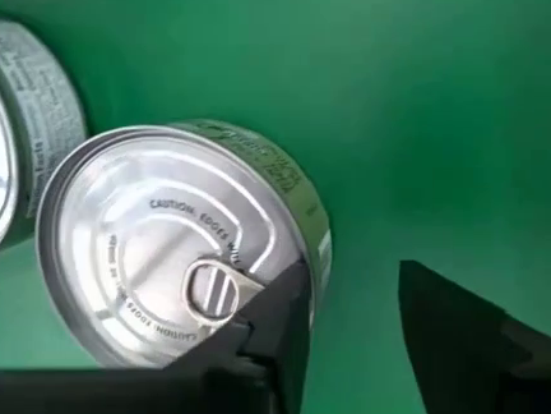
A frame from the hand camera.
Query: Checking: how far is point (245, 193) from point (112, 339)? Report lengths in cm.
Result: 6.2 cm
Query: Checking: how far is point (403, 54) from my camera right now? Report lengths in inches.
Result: 4.5 in
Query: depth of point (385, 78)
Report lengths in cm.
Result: 11.8 cm
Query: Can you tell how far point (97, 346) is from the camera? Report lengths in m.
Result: 0.127 m
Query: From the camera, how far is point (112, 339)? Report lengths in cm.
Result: 12.5 cm
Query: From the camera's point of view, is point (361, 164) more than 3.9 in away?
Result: Yes
